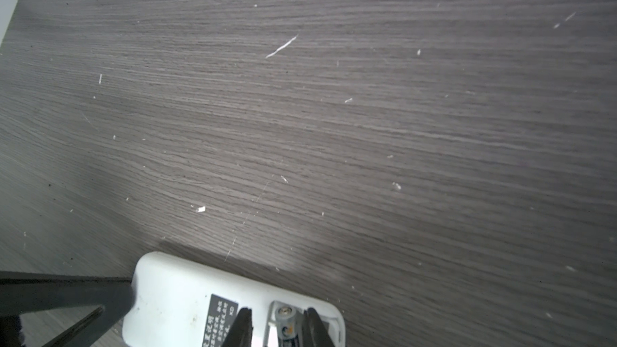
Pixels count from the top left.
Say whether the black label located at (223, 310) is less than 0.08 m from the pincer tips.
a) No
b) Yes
b) Yes
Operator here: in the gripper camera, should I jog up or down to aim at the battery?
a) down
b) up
b) up
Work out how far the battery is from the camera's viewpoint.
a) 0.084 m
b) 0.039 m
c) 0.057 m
a) 0.084 m
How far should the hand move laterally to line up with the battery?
right: 0.004 m
